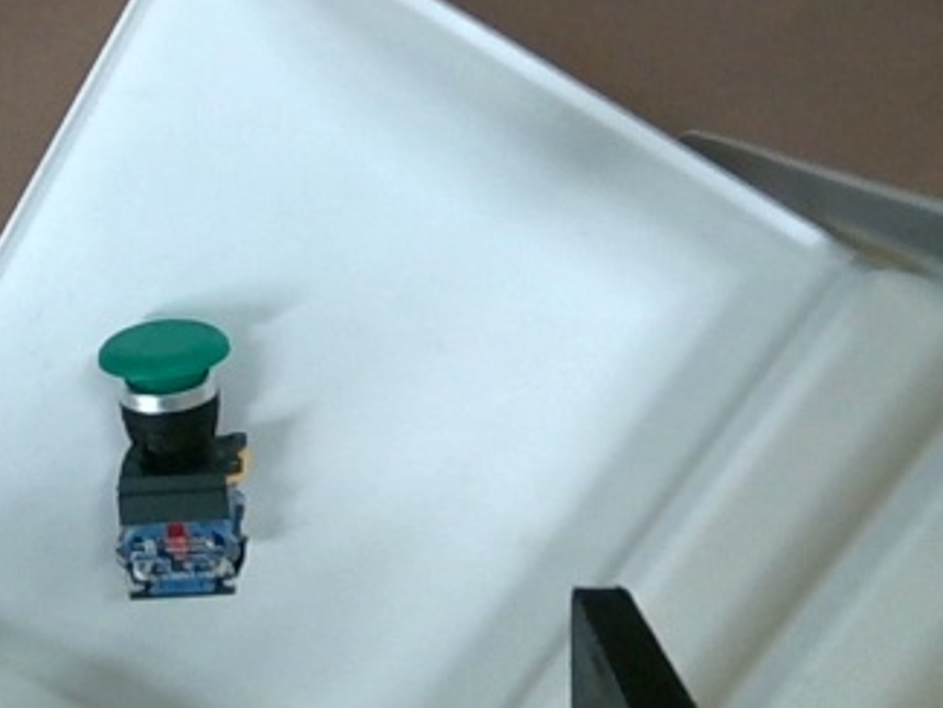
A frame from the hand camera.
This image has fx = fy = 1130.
The button near (172, 442), relative to the gripper: left side or right side?
a. left
b. right

a

How far should I advance the hand so its fingertips are level with the button near (172, 442)?
a. 27.6 cm
b. 15.8 cm

b

